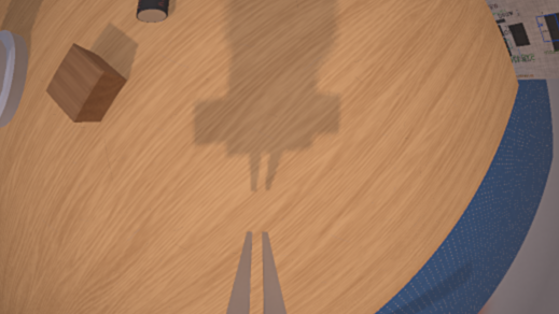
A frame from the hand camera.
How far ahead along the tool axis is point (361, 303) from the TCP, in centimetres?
2.1 centimetres

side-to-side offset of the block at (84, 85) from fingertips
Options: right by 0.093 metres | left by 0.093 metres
left by 0.093 metres

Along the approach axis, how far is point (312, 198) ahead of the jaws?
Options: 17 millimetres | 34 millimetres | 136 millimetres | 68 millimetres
34 millimetres

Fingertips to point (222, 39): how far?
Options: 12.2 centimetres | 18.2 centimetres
12.2 centimetres

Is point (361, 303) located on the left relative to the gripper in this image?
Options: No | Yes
No

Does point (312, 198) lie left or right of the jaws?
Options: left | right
right

